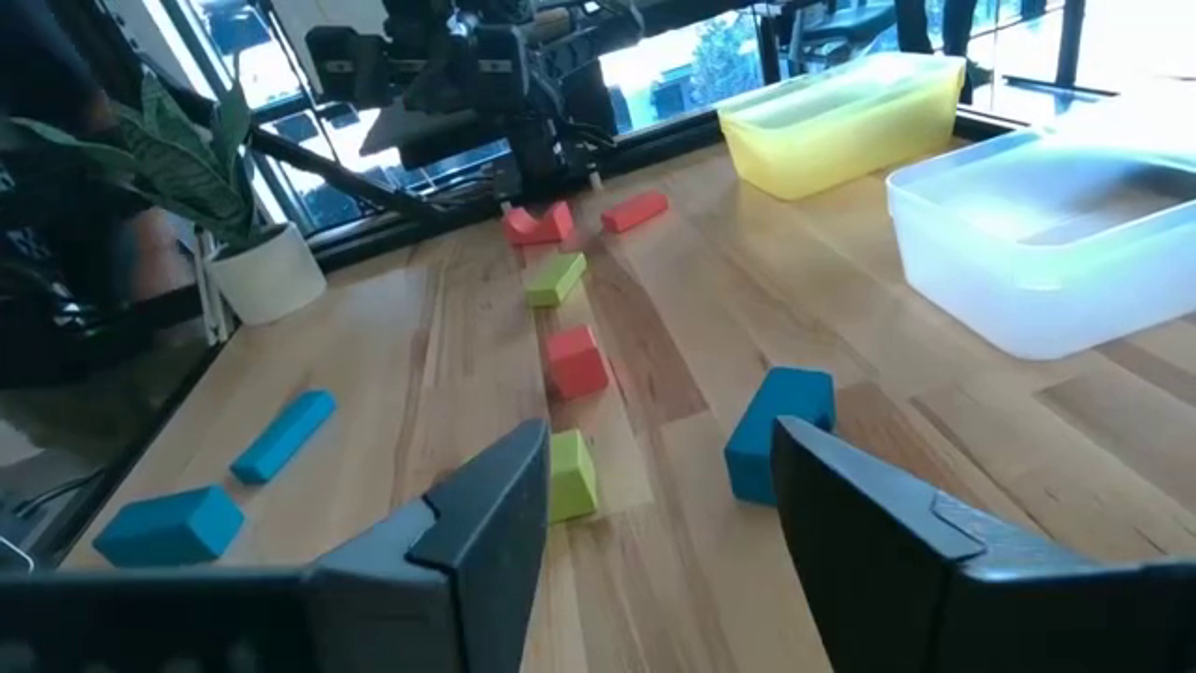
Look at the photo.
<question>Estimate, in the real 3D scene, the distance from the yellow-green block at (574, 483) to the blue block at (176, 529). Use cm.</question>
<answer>21.9 centimeters.</answer>
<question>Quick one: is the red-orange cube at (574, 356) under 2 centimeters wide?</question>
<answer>Nope.</answer>
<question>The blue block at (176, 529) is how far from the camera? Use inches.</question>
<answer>12.5 inches.</answer>
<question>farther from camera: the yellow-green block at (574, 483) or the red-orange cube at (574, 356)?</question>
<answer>The red-orange cube.</answer>
